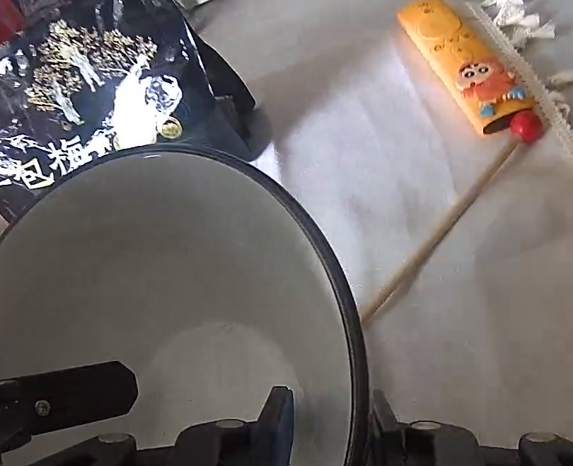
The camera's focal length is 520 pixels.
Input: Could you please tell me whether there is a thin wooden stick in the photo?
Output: Yes, a thin wooden stick is lying on the pale cloth.
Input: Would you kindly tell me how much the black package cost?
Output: I'm sorry, but the photo doesn't show what the black package cost, so I can't tell.
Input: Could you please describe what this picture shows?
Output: A pale bowl with a dark rim sits on a light cloth beside a black printed package, a wooden stick, a small red ball and an orange object with a cartoon figure, with black gripper parts along the bottom and left edges.
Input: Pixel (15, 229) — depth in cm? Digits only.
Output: 14.7
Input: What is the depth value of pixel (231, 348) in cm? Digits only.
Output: 16.1
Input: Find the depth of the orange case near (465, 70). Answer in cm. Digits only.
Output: 32.6
